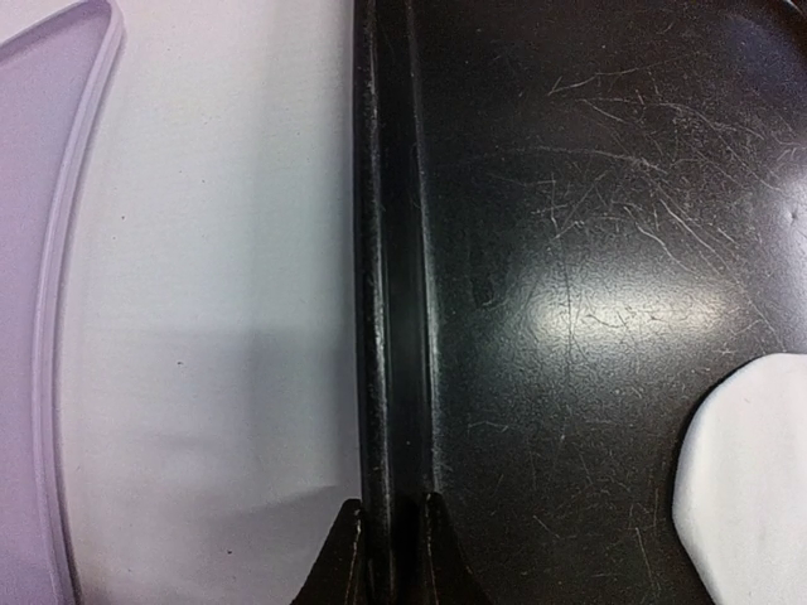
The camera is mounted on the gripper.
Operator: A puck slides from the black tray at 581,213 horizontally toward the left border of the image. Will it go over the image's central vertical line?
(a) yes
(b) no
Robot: (a)
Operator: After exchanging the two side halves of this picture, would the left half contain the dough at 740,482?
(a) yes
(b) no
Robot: (a)
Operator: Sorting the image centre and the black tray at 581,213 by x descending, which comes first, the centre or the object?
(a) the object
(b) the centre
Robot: (a)
